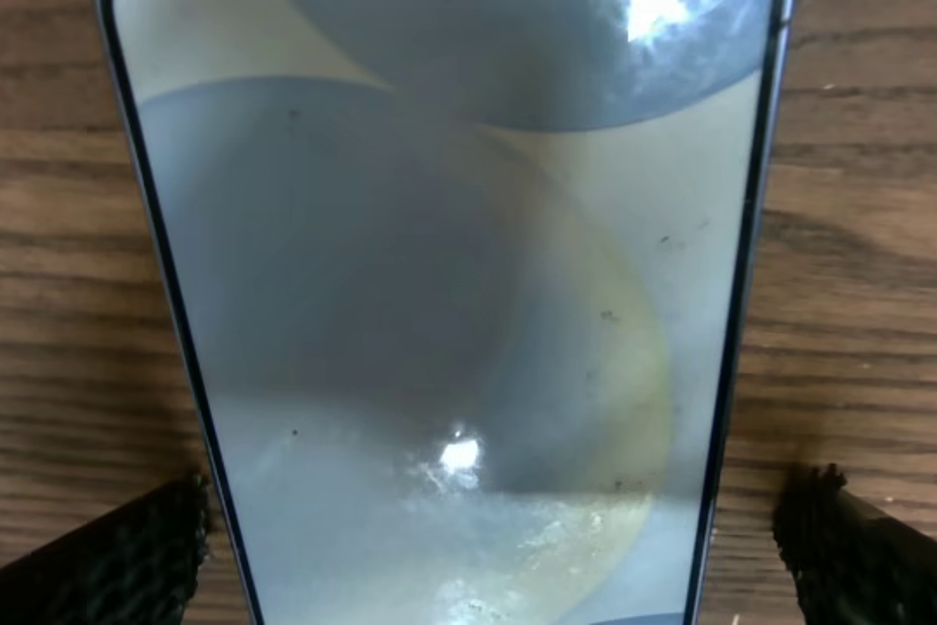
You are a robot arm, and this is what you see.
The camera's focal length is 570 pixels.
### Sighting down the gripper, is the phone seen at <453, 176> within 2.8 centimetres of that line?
Nope

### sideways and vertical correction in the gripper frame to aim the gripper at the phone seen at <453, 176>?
Left: 0.2 centimetres / up: 5.5 centimetres

